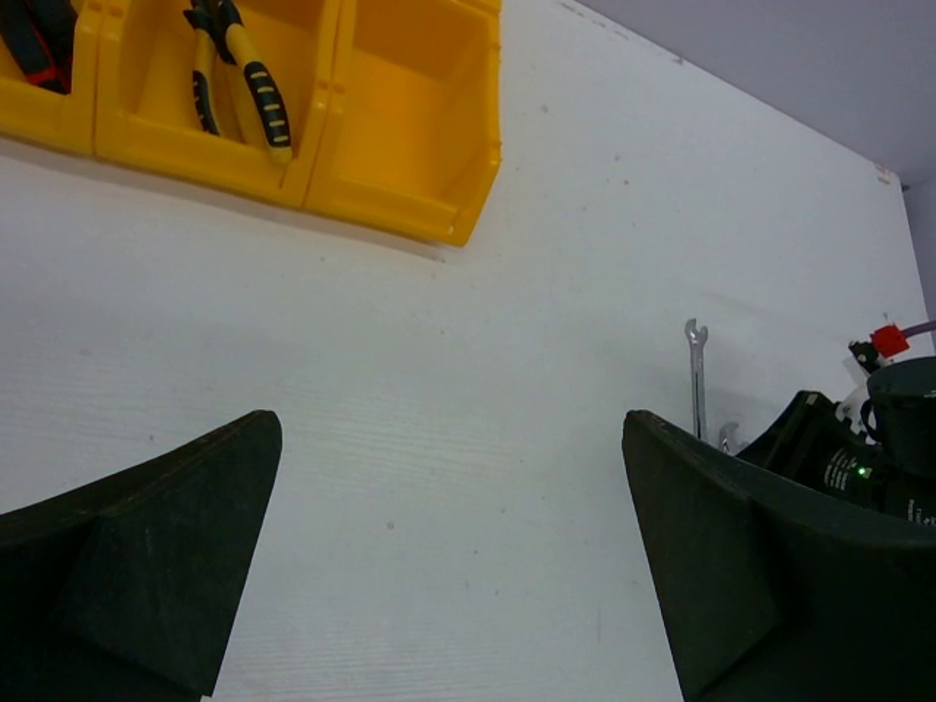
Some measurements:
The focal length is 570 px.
The axial distance from the jaws to the pliers at x=215, y=21 is 302 mm.
Lining my fingers up with the pliers at x=215, y=21 takes a sideways move of 153 mm left.
